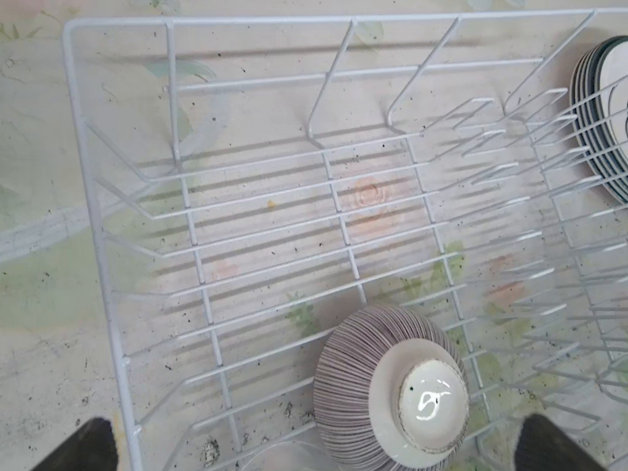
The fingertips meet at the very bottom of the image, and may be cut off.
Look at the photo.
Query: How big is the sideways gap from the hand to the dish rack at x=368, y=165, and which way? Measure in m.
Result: Right 0.048 m.
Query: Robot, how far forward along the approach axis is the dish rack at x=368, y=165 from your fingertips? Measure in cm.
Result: 28.3 cm.
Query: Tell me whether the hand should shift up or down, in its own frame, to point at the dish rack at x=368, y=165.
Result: Down.
